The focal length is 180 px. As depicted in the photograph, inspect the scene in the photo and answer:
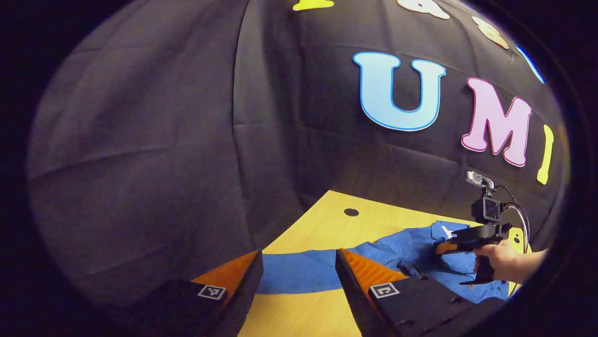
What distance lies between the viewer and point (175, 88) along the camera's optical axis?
39.5 cm

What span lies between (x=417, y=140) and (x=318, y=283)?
1.773 ft

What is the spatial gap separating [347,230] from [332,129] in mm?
388

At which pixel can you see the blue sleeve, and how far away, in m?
(297,271), 0.304 m

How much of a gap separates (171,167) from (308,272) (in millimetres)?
480

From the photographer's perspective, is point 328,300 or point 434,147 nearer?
point 328,300

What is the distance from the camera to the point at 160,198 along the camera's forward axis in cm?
41.2

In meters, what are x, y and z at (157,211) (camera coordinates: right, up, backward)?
(-0.421, -0.142, -0.400)

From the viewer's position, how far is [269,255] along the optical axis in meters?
0.351

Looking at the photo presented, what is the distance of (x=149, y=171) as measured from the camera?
0.380m

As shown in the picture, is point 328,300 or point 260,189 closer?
point 328,300

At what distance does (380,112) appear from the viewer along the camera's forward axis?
1.688 feet

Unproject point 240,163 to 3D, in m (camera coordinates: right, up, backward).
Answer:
(-0.220, 0.024, -0.654)

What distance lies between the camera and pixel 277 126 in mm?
687

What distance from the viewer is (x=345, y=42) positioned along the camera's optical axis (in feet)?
1.500

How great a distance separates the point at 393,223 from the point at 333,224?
199 mm

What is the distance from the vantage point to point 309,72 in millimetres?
568

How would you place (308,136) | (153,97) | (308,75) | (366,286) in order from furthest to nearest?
(308,136) > (308,75) > (153,97) > (366,286)
